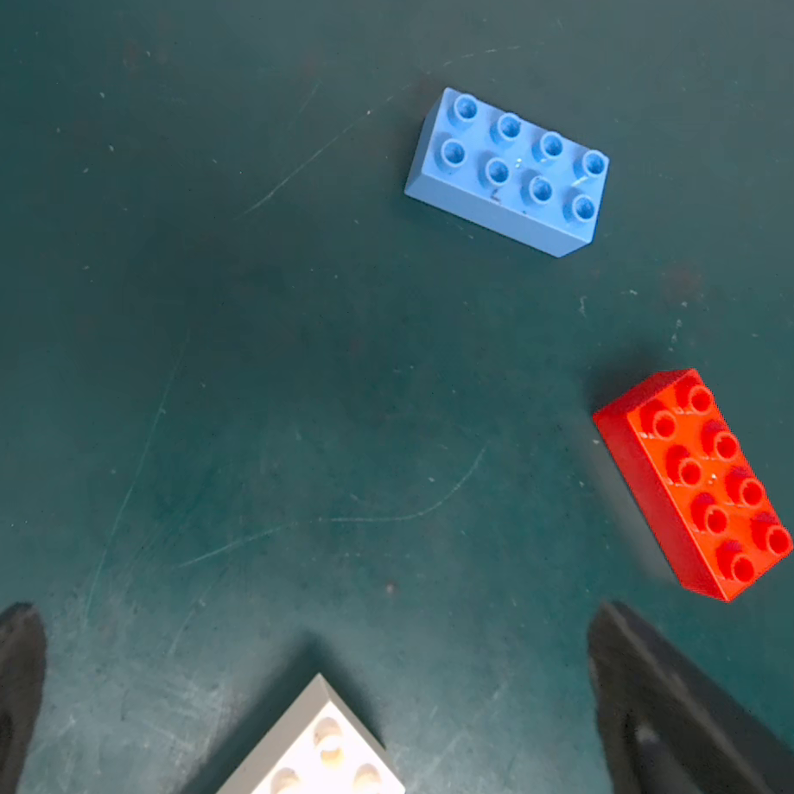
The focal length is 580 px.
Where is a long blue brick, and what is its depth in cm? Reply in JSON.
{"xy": [498, 171], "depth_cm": 19.4}
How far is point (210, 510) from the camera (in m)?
0.18
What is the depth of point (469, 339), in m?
0.20
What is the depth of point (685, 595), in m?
0.20
